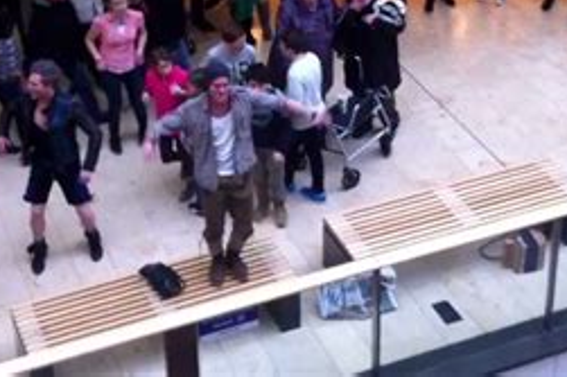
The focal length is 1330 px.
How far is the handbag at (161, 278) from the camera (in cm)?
809.4
